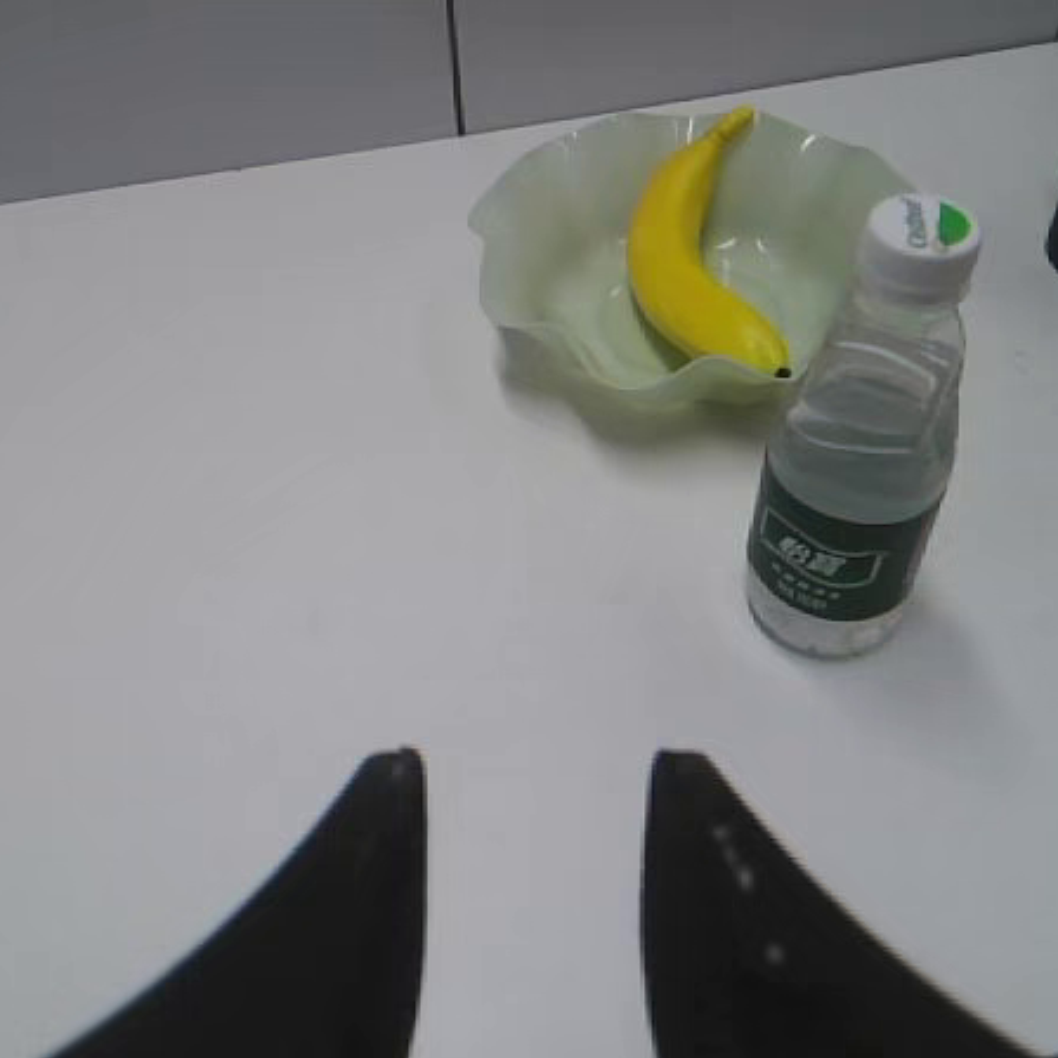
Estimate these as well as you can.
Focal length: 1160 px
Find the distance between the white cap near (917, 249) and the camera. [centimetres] 28.9 cm
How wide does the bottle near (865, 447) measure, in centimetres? 4.7 cm
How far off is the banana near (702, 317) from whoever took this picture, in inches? 19.5 in
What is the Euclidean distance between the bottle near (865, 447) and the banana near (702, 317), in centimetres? 17.8 cm
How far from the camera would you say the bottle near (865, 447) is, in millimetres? 330 mm
